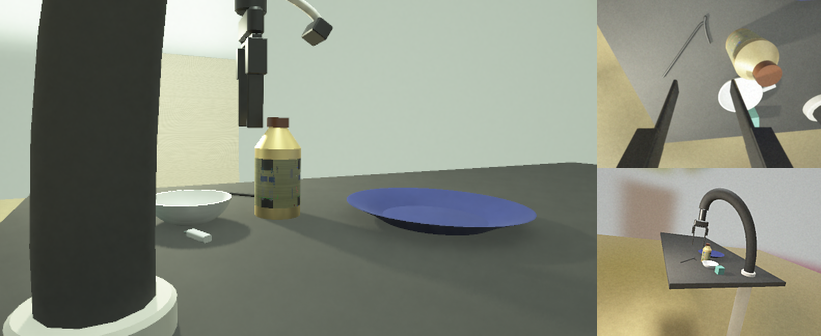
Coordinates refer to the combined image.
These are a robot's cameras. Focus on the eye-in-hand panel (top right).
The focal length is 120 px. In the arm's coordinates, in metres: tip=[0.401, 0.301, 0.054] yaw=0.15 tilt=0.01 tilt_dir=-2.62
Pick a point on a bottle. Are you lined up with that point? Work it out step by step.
Bottle: at (754, 57)
Spot straight below the gripper: (704, 55)
Error right in the picture ~ 0.064 m
Error up in the picture ~ 0.039 m
Picture right, in the arm's axes = (cos(yaw), sin(yaw)) = (cos(0.15), sin(0.15)) = (0.989, 0.149)
Picture up, in the arm's axes = (-sin(yaw), cos(yaw)) = (-0.149, 0.989)
Move = error right * picture right + error up * picture up = 0.064 * (0.989, 0.149) + 0.039 * (-0.149, 0.989) = (0.057, 0.048) m
Goal = tip + move = (0.401, 0.301) + (0.057, 0.048) = (0.458, 0.349) m
Distance to move = sqrt(0.057**2 + 0.048**2) = 0.075 m
Lined up (within 0.02 m)? 0.075 >= 0.02, so no
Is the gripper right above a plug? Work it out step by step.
Plug: at (768, 88)
Spot straight below the gripper: (704, 55)
Error right in the picture ~ 0.161 m
Error up in the picture ~ -0.086 m
Picture right, in the arm's axes = (cos(yaw), sin(yaw)) = (cos(0.15), sin(0.15)) = (0.989, 0.149)
Picture up, in the arm's axes = (-sin(yaw), cos(yaw)) = (-0.149, 0.989)
Move = error right * picture right + error up * picture up = 0.161 * (0.989, 0.149) + (-0.086) * (-0.149, 0.989) = (0.172, -0.061) m
Goal = tip + move = (0.401, 0.301) + (0.172, -0.061) = (0.573, 0.240) m
Distance to move = sqrt(0.172**2 + (-0.061)**2) = 0.182 m
Lined up (within 0.02 m)? 0.182 >= 0.02, so no
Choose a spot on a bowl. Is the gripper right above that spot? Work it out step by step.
Bowl: at (746, 90)
Spot straight below the gripper: (704, 55)
Error right in the picture ~ 0.109 m
Error up in the picture ~ -0.096 m
Picture right, in the arm's axes = (cos(yaw), sin(yaw)) = (cos(0.15), sin(0.15)) = (0.989, 0.149)
Picture up, in the arm's axes = (-sin(yaw), cos(yaw)) = (-0.149, 0.989)
Move = error right * picture right + error up * picture up = 0.109 * (0.989, 0.149) + (-0.096) * (-0.149, 0.989) = (0.122, -0.079) m
Goal = tip + move = (0.401, 0.301) + (0.122, -0.079) = (0.523, 0.222) m
Distance to move = sqrt(0.122**2 + (-0.079)**2) = 0.145 m
Lined up (within 0.02 m)? 0.145 >= 0.02, so no
